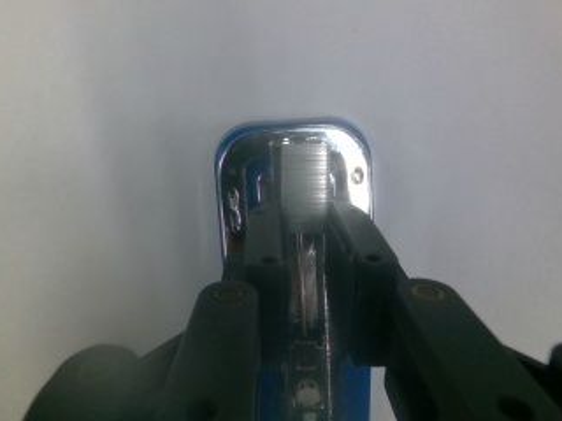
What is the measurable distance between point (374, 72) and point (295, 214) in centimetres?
7.8

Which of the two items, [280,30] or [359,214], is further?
[280,30]

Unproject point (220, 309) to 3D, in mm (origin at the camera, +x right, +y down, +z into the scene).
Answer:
(-10, 17, 65)

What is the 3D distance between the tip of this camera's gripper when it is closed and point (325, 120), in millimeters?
54

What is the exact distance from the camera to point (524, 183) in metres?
0.15

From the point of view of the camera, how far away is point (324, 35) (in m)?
0.14

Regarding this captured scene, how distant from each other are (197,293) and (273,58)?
97mm

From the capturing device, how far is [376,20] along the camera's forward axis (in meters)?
0.14

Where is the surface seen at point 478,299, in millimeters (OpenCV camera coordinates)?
(80, 36, 157)

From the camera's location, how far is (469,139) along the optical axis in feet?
0.48

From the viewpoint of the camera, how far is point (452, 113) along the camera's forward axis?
0.481ft

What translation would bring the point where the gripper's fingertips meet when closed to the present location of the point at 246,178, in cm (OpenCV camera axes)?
(-1.7, -1.8, 2.0)

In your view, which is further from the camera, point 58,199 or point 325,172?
point 58,199

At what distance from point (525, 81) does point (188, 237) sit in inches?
5.60

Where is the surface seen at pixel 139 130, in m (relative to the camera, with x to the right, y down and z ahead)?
(-0.055, -0.031, 0.146)

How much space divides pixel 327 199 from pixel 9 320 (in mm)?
146

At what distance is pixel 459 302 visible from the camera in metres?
0.07

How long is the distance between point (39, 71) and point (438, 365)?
0.534 ft

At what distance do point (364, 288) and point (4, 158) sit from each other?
0.15m

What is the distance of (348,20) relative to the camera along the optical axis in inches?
5.59

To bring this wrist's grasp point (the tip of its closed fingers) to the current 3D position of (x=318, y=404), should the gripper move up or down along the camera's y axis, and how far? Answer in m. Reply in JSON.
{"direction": "down", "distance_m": 0.046}

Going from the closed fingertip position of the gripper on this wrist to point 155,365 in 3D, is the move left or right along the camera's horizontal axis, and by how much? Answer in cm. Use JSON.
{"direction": "left", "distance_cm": 2.6}

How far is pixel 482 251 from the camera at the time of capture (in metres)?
0.15

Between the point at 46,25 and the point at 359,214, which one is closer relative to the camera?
the point at 359,214

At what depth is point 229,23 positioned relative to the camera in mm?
141
